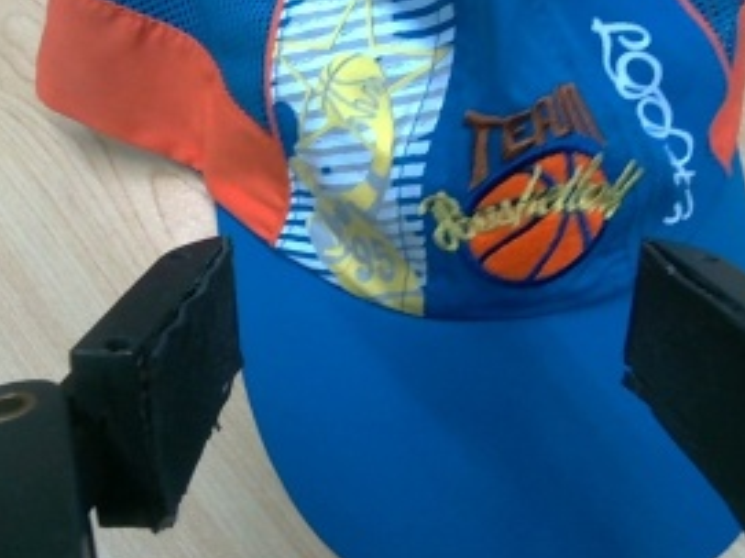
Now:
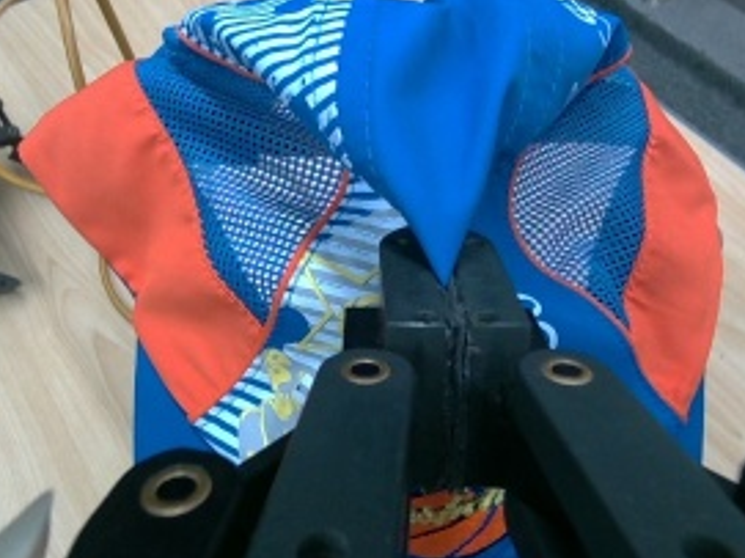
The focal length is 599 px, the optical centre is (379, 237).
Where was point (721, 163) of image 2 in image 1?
out of view
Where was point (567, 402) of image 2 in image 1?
on the gripper
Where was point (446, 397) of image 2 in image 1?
moved
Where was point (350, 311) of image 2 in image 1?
moved
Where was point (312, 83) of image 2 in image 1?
out of view
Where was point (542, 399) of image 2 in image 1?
on the gripper
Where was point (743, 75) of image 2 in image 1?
out of view
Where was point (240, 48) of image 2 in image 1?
out of view
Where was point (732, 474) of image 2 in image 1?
out of view
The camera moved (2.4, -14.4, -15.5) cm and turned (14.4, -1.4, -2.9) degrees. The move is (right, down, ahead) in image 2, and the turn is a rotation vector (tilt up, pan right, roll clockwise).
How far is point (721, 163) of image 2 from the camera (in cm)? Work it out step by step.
Same point in image 1: out of view, so can't triangulate
Estimated depth ≈ 48.3 cm
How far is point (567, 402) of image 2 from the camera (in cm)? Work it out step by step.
Same point in image 1: it moves with the camera, so can't triangulate
Estimated depth ≈ 6.6 cm
